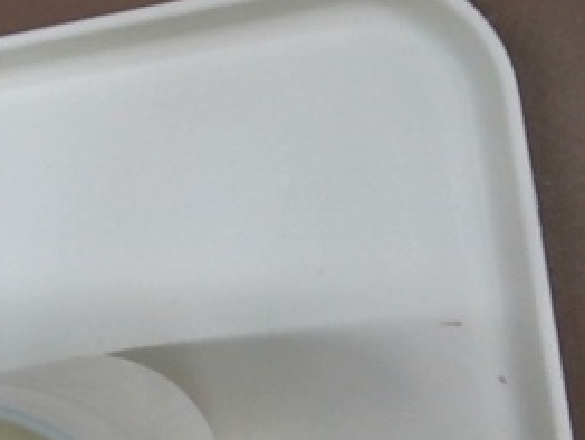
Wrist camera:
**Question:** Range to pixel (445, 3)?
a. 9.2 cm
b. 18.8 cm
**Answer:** b

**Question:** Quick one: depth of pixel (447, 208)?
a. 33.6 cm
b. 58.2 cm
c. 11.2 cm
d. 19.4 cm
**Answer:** d

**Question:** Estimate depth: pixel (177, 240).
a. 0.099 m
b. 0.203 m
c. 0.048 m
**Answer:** b

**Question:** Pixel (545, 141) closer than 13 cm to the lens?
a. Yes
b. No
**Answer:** b

